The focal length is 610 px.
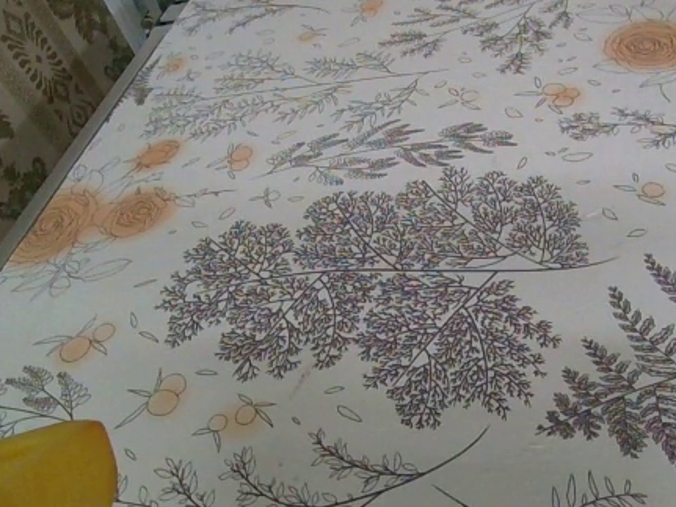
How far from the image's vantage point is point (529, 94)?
259 mm

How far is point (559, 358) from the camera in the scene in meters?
0.18

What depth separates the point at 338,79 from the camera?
0.30 meters

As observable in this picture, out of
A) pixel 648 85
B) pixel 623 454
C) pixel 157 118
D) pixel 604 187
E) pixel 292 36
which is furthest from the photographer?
pixel 292 36

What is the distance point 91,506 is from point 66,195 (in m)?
0.23

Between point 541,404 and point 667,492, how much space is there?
0.125 ft

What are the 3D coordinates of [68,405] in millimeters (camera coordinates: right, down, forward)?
(-90, 51, 218)

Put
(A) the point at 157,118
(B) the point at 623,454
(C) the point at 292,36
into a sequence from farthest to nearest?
1. (C) the point at 292,36
2. (A) the point at 157,118
3. (B) the point at 623,454

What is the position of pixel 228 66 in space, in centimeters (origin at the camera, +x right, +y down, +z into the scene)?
(-6.0, -10.4, 34.1)

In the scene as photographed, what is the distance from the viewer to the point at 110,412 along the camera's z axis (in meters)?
0.21

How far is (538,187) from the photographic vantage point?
0.731ft

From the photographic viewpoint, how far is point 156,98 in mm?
338

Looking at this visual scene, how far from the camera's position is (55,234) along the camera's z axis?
282 mm

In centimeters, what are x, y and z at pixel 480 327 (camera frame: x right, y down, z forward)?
(4.6, 2.3, 19.3)

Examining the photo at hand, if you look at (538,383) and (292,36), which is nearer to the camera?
(538,383)

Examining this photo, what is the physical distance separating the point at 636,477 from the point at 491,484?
0.04 meters

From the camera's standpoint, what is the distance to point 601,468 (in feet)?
0.51

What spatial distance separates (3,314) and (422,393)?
0.17 meters

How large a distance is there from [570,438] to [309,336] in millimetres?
89

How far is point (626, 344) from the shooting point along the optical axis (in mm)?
175

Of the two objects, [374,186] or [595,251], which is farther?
[374,186]

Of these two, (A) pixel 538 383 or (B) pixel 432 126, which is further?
(B) pixel 432 126

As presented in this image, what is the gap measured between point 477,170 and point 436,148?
23 millimetres
